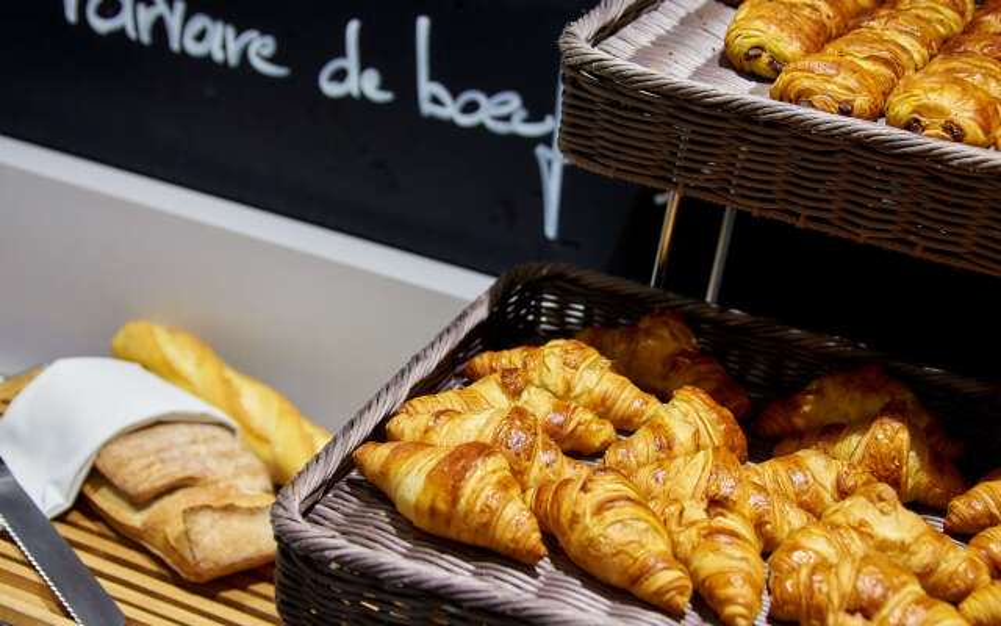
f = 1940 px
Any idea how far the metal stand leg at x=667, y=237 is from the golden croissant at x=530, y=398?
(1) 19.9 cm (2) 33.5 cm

1

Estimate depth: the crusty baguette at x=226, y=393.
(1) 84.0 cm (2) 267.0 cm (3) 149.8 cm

3

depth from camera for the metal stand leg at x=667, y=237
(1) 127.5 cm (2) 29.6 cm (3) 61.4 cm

1

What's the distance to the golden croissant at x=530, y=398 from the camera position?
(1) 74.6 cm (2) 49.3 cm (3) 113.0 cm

3

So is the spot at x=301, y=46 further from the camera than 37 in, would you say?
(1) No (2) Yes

2

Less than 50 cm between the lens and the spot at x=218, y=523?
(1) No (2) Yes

1

